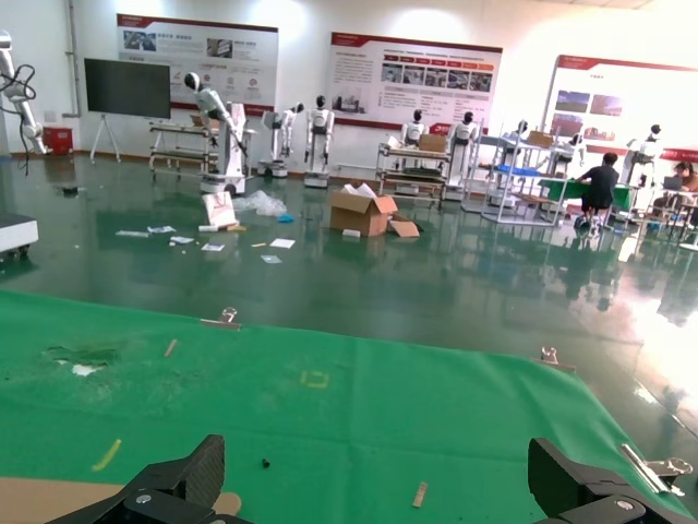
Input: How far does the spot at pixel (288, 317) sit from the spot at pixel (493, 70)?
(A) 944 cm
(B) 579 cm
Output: B
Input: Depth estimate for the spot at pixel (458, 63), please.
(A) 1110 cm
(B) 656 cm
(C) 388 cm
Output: B
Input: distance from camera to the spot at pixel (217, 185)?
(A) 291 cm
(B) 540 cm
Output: B
